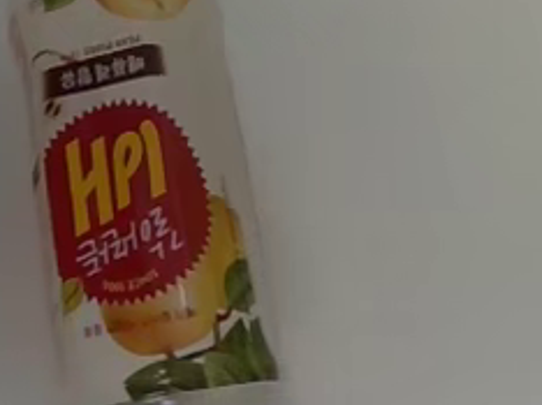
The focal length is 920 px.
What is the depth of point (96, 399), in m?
0.24
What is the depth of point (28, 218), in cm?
30.6
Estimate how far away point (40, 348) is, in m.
0.29
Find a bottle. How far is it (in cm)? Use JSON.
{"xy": [163, 329], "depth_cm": 24.3}
